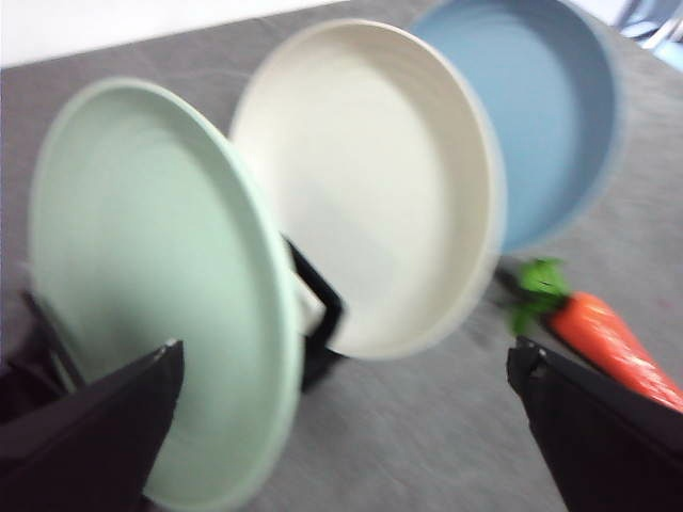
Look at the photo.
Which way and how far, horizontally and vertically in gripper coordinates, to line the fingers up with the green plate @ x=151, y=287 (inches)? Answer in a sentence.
Shift 4.0 in left and 1.2 in down.
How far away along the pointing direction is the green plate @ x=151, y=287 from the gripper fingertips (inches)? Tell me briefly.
Around 4.5 in forward.
